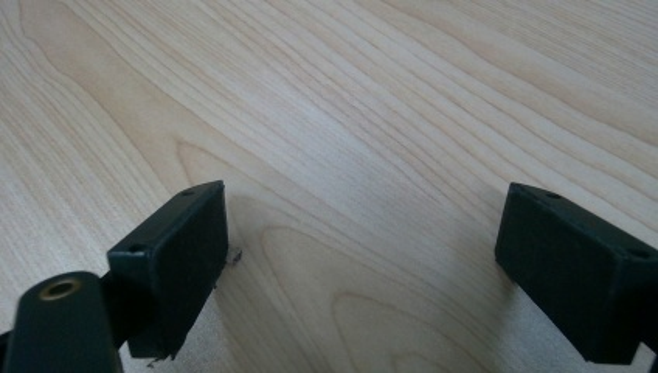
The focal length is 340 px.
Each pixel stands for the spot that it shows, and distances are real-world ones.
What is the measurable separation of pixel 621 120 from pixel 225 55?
6.22 inches

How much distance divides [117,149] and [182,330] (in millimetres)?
82

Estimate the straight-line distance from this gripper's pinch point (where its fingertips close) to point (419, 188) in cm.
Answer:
2.2

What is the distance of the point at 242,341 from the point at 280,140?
0.067m

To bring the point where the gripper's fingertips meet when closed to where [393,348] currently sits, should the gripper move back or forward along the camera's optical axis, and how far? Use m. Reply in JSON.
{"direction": "back", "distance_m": 0.022}

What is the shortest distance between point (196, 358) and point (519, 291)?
0.093 metres

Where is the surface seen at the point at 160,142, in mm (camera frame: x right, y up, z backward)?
(-61, 16, -123)

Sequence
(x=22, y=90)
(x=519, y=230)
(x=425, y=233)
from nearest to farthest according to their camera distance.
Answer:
1. (x=519, y=230)
2. (x=425, y=233)
3. (x=22, y=90)

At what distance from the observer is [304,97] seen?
132mm

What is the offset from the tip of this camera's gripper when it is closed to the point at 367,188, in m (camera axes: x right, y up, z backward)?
(0.004, 0.006, -0.001)

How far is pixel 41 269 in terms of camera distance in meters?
0.102

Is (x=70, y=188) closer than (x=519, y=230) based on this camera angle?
No

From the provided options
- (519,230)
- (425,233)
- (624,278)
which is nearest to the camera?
(624,278)

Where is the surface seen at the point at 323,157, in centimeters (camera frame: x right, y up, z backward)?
(-0.2, 1.0, -11.9)

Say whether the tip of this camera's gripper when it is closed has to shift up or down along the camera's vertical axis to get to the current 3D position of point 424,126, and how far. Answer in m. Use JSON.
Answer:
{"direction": "up", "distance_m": 0.029}

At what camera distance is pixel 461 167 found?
0.117m

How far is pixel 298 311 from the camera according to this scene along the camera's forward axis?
0.095 meters

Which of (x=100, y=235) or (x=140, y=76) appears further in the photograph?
(x=140, y=76)

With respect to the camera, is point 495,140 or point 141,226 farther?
point 495,140

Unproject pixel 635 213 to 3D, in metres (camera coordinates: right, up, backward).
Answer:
(0.099, -0.009, -0.108)

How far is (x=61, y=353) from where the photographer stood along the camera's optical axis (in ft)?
0.149

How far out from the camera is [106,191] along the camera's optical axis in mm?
114

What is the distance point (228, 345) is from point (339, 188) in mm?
57

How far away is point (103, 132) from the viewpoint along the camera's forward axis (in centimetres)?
12.5

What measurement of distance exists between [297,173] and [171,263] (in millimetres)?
59

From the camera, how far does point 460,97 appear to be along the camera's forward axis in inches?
5.17

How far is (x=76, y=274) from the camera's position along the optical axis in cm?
6.0
